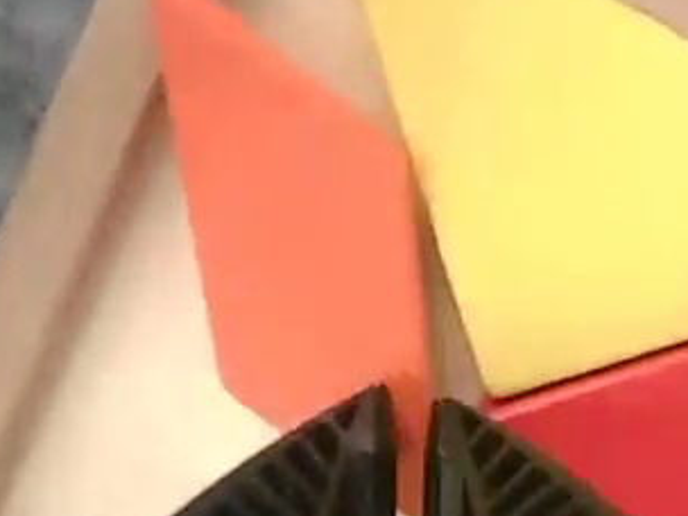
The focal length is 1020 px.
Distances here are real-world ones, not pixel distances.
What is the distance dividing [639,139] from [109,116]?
0.206 ft

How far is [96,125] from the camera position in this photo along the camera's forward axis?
0.126 m

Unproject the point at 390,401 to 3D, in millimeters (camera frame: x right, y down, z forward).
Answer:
(5, 17, 121)

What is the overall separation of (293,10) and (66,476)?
0.065 metres

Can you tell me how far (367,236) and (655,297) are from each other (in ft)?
0.116

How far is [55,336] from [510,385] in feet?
0.184

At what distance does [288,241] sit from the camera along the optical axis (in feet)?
0.397

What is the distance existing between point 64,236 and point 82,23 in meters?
0.026

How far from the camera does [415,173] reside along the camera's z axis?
0.121m

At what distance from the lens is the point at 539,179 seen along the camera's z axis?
0.392ft

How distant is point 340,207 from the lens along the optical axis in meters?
0.116

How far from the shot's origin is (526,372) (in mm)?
123

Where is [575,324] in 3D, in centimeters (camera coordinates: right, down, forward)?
(2.8, 0.8, 12.1)

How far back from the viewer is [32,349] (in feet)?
0.428

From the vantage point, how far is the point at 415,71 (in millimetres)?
120

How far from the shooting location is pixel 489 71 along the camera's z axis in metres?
0.118

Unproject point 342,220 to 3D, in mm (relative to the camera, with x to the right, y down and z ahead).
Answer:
(0, -4, 117)

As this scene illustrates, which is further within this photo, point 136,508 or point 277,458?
point 136,508

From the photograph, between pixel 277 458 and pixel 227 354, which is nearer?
pixel 277 458
